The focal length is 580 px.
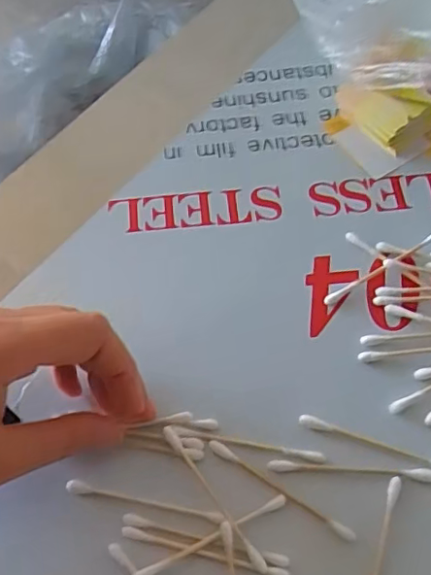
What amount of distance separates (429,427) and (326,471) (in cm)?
5.1

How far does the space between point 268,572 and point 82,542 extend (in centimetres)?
8.6

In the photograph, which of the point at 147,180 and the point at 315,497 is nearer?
the point at 315,497

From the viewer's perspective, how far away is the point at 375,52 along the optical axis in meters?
0.278

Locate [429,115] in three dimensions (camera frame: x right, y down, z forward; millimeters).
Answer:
(121, -97, 331)

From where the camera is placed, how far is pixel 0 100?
76.7cm

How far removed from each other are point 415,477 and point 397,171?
166 millimetres

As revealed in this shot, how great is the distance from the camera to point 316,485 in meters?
0.252

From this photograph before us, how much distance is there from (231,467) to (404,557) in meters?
0.079

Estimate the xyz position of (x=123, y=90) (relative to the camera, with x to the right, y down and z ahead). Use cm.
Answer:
(-5.8, -12.4, 36.2)

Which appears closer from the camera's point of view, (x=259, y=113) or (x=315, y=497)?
(x=315, y=497)

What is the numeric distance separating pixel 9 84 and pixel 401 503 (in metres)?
0.730

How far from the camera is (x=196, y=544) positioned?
0.241 m

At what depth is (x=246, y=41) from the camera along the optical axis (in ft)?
1.233

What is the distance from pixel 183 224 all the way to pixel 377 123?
0.401 ft

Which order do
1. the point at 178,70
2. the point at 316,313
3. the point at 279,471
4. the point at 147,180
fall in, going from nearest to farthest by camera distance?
the point at 279,471
the point at 316,313
the point at 147,180
the point at 178,70

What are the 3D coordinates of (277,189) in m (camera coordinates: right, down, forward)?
(0.034, -0.055, 0.325)

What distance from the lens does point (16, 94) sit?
0.777 meters

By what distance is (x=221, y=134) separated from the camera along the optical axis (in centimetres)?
34.5

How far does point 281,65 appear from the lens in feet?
1.206

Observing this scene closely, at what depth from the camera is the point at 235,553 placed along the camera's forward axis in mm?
240

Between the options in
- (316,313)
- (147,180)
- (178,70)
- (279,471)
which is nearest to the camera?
(279,471)

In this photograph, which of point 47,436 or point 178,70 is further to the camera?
point 178,70
